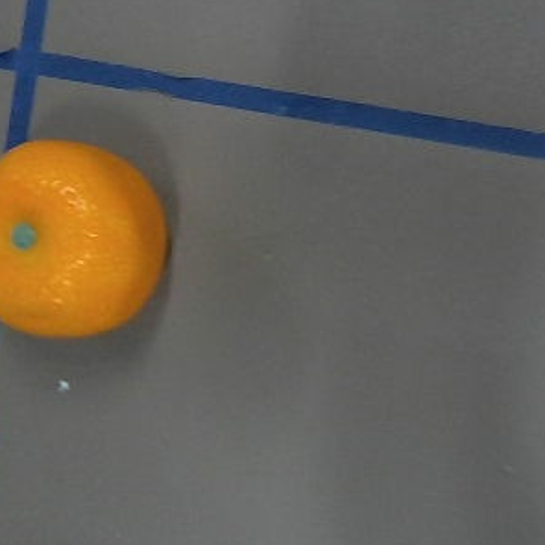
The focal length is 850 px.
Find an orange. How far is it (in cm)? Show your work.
Location: (61, 226)
Endpoints: (30, 334), (93, 146)
Size in pixels = sqrt((93 - 30)^2 + (334 - 146)^2) = 198 px
Actual size ≈ 7.3 cm
Depth = focal length * actual size / size in pixels = 850 * 7.3 / 198 = 31.3 cm
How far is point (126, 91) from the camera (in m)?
0.354
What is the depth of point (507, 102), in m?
0.327
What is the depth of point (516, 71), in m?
0.326
